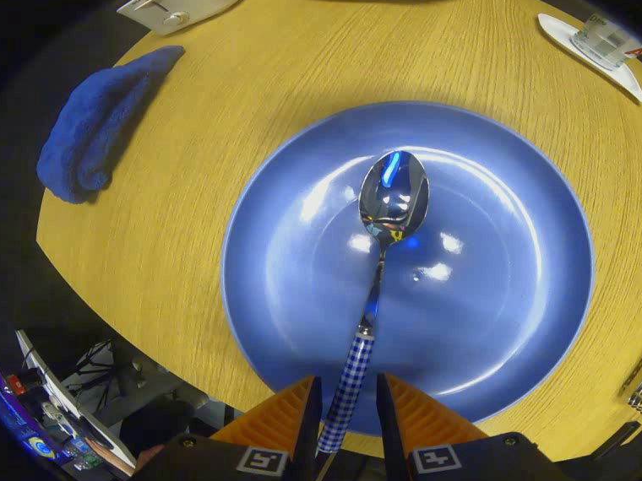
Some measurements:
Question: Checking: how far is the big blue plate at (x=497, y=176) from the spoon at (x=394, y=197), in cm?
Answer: 6.0 centimetres

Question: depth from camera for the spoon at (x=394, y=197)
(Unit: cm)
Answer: 12.4 centimetres

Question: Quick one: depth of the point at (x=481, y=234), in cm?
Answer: 12.7 centimetres

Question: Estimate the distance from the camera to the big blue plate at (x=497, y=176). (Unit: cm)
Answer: 12.1 centimetres

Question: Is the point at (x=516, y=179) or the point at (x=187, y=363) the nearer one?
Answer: The point at (x=516, y=179)

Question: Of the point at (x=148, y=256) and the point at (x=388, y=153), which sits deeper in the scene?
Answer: The point at (x=148, y=256)

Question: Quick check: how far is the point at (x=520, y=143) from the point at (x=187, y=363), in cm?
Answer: 26.3 centimetres

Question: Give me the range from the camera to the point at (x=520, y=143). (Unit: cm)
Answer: 10.1 centimetres

